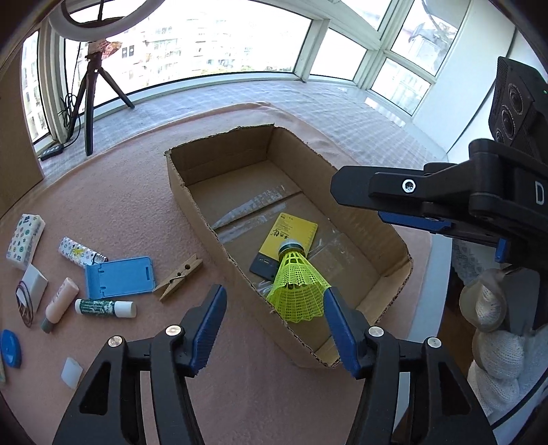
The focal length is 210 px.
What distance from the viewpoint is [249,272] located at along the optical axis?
0.689ft

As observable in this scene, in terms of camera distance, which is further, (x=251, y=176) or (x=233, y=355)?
(x=251, y=176)

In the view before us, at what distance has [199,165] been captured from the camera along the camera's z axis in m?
0.24

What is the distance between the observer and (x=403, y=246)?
0.21 m

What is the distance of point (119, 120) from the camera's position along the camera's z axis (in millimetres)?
318

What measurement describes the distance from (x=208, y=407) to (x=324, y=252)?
20.9 cm

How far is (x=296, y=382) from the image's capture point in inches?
6.31

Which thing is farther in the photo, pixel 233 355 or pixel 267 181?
pixel 267 181

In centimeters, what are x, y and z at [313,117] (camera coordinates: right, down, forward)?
(10.2, -31.0, 49.8)

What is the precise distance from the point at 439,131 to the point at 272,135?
138.6 cm

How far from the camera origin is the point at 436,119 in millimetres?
926

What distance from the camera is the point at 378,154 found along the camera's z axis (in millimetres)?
477

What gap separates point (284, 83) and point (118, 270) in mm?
806

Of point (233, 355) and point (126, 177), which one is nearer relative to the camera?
point (233, 355)

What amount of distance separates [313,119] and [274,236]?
1.329ft

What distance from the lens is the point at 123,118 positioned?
0.32 metres

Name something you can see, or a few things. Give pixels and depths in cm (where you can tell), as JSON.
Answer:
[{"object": "yellow shuttlecock", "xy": [296, 284], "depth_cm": 15.3}, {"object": "glue stick", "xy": [104, 307], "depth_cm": 13.7}, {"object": "small white box", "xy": [33, 284]}, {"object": "wooden clothespin", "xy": [178, 277], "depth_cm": 18.0}, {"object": "blue phone stand", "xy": [118, 277], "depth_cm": 16.2}, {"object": "pink tube", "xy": [60, 303]}]

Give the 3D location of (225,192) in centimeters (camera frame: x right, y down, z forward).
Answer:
(-6.3, -5.1, 25.9)
